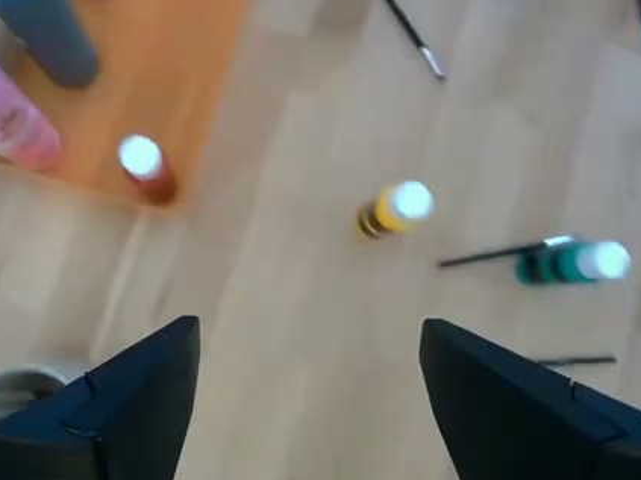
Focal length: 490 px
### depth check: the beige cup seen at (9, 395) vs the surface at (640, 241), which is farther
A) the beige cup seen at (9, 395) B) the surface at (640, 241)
B

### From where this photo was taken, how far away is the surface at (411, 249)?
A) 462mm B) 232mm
A

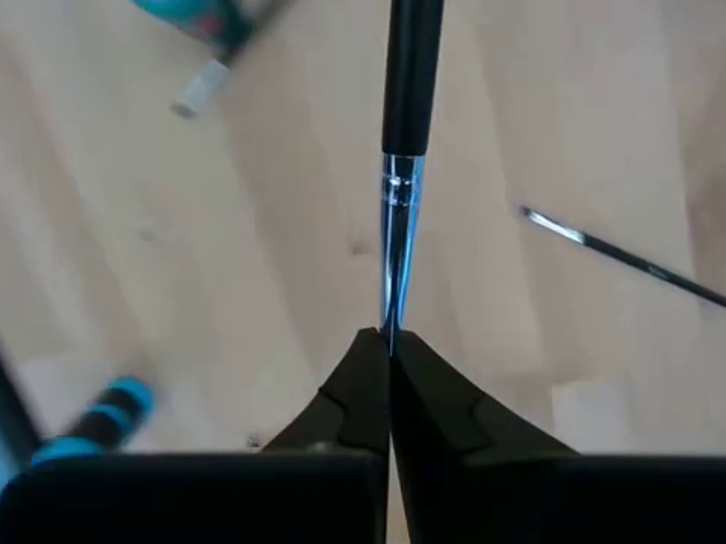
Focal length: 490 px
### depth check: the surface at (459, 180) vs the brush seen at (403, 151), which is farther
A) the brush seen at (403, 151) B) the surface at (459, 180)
B

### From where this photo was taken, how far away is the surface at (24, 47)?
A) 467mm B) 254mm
B

